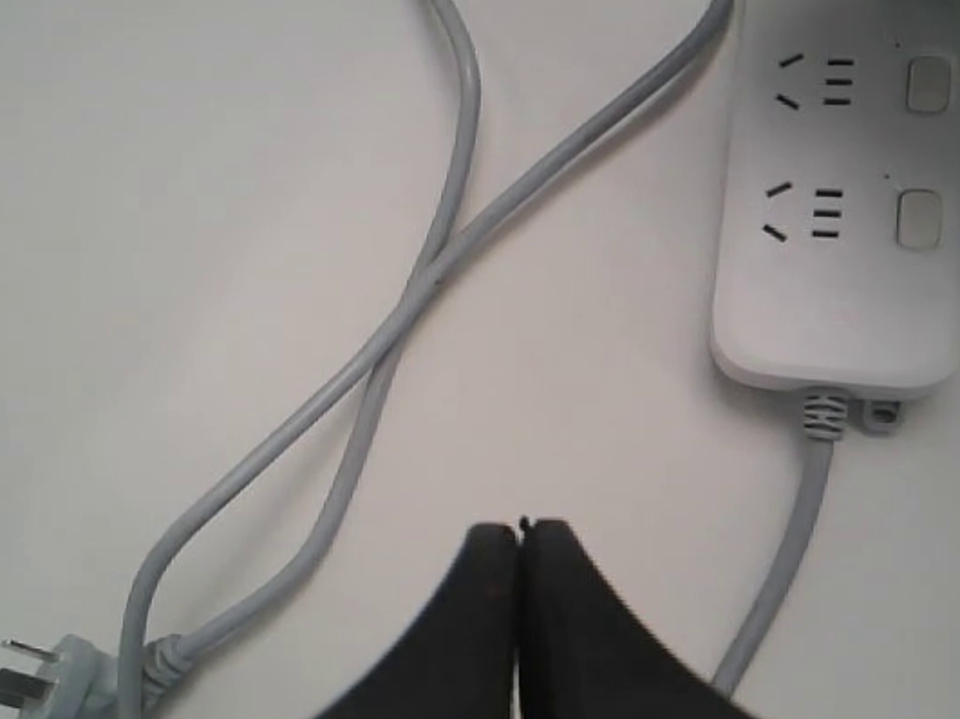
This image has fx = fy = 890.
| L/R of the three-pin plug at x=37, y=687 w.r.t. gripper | Left. |
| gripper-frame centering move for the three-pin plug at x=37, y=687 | Left: 0.15 m, down: 0.12 m. |
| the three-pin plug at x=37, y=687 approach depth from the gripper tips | 0.14 m. |
